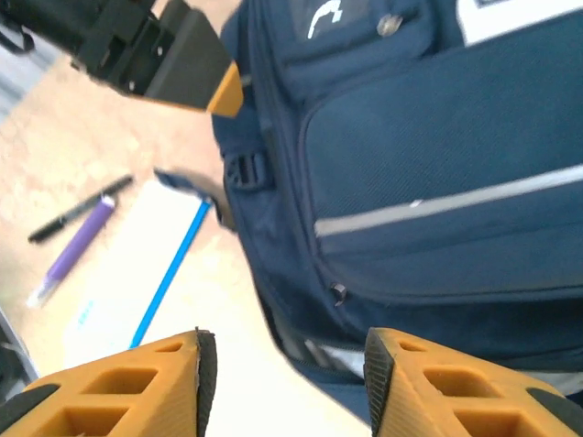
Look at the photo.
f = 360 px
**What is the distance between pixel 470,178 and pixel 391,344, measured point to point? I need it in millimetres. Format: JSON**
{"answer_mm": 147}

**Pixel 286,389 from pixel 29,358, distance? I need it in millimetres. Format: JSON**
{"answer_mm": 268}

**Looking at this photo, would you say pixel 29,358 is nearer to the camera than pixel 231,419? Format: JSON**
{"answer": false}

